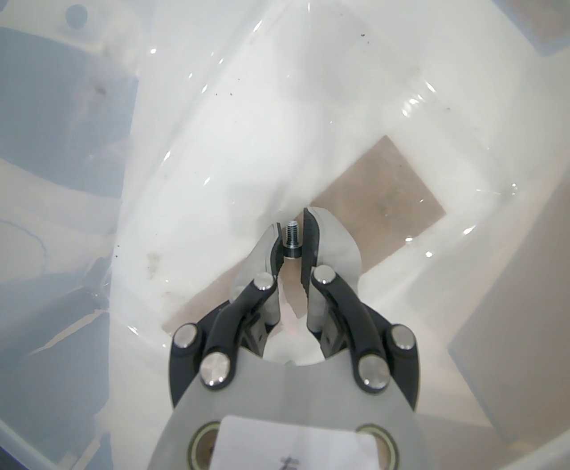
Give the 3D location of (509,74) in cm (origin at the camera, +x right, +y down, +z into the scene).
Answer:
(10.9, -7.3, 9.7)

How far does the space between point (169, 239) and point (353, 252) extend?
120 millimetres

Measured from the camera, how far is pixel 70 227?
0.478 feet

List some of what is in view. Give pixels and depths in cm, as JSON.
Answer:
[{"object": "small threaded bolt", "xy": [292, 241], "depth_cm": 11.1}]

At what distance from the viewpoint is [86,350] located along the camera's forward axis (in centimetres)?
18.5

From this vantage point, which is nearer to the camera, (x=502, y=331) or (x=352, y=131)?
(x=352, y=131)

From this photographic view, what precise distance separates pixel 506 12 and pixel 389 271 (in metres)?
0.14

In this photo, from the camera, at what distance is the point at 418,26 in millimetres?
96

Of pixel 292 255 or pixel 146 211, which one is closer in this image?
pixel 292 255

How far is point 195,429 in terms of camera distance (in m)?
0.05

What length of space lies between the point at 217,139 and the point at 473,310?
0.19 meters

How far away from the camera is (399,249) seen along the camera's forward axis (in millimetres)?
127

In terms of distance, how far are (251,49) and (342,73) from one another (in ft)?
0.16

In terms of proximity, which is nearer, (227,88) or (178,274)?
(227,88)

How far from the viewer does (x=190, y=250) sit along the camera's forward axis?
14.1cm

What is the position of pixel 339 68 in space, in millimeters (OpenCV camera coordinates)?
(24, -76, 105)

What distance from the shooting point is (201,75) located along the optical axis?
0.11 meters

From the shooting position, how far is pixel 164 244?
14.2 cm
